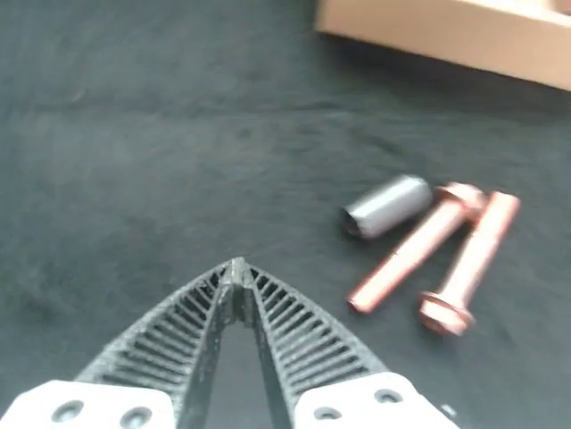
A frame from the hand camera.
<question>Where along the depth axis is the loose sleeve located at column 388, row 205, counting from the camera?</question>
<answer>Estimated at 20.2 cm.</answer>
<question>From this vantage point, how far off is pixel column 376, row 410?</question>
<answer>Looks like 7.3 cm.</answer>
<question>please estimate depth for pixel column 516, row 257</question>
<answer>21.4 cm or so.</answer>
<question>Is pixel column 426, row 391 nearer the camera than pixel column 332, row 195 is?</question>
<answer>Yes.</answer>
<question>how far is it the loose sleeve located at column 388, row 205 to pixel column 527, row 384</question>
<answer>It's about 10.7 cm.</answer>
